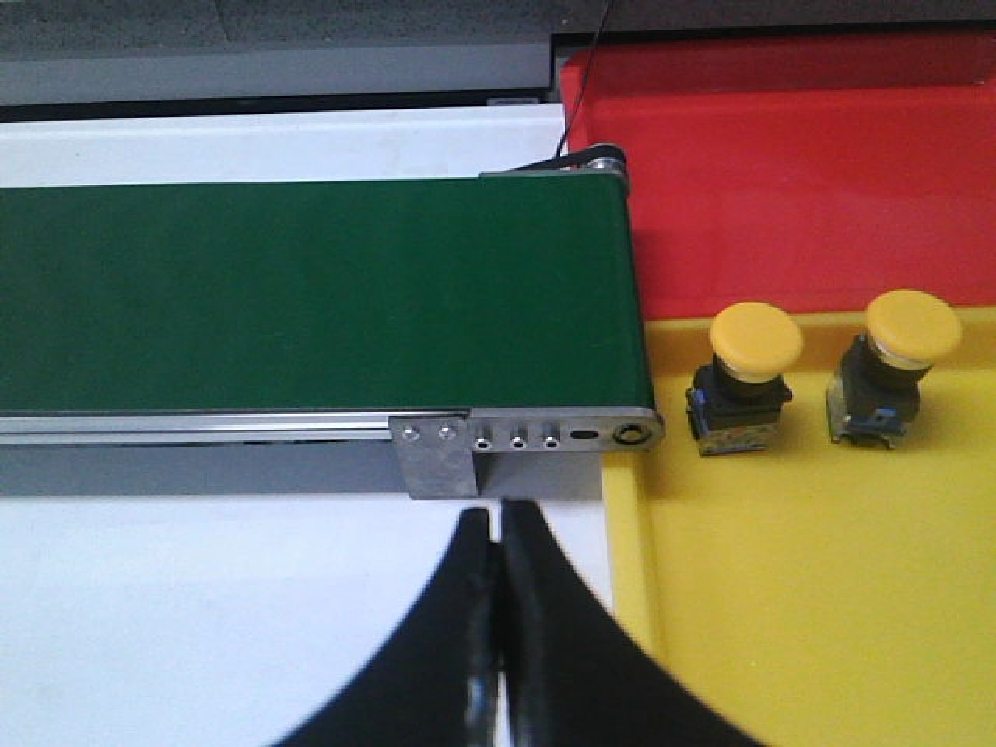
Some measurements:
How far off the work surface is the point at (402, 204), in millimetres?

Its height is 72 mm.

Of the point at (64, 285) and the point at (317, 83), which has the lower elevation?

The point at (317, 83) is lower.

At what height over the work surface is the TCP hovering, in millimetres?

The drop is 220 mm.

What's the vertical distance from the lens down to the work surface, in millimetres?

It's 331 mm up.

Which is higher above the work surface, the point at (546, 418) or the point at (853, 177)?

It's the point at (546, 418).

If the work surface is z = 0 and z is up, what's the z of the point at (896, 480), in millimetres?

It's 0 mm up.

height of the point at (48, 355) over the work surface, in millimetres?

Its height is 72 mm.

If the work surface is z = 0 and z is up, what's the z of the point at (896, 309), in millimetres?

Its height is 76 mm.

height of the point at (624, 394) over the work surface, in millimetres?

Its height is 71 mm.

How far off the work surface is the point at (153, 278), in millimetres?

It's 71 mm up.

